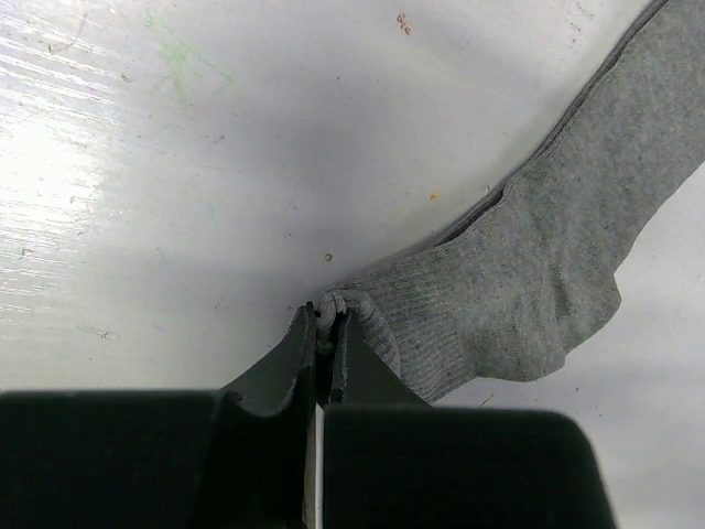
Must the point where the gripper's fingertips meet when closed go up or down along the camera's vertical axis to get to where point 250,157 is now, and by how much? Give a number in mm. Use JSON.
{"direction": "up", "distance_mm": 50}

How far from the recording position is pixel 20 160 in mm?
109

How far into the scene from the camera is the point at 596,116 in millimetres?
159

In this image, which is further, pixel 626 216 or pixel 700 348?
pixel 700 348

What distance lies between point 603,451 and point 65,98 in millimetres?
336

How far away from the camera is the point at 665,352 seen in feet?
0.824

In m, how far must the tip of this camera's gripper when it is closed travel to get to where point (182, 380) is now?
0.059

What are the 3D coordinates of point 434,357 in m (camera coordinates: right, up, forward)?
(0.035, -0.038, 0.180)

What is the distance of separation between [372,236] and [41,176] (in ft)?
0.323

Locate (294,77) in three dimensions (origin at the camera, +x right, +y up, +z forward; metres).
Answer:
(-0.016, 0.053, 0.121)

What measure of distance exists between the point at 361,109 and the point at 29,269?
107 millimetres

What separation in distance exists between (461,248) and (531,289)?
0.143ft

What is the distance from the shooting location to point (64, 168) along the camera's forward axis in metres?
0.112

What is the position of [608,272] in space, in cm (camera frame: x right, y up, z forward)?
(11.8, -0.3, 19.6)

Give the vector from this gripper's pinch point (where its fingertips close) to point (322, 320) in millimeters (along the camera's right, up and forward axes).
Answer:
(-3, 2, -21)

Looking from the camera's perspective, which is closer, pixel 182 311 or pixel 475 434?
pixel 475 434

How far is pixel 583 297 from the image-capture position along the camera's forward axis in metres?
0.195

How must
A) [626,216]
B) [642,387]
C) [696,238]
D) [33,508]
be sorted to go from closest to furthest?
[33,508] → [626,216] → [696,238] → [642,387]

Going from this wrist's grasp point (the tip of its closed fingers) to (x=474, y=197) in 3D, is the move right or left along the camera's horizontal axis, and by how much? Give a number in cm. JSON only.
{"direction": "right", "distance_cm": 5.1}

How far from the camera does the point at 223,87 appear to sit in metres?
0.116

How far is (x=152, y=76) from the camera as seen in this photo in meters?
0.110

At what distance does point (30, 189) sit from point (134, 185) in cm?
2.5

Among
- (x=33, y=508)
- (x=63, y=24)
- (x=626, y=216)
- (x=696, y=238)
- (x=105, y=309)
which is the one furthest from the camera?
(x=696, y=238)

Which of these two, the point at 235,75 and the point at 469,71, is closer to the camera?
the point at 235,75

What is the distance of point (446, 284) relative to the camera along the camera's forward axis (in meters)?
0.168

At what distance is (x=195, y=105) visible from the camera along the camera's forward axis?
0.116 m

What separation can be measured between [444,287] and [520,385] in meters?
0.088
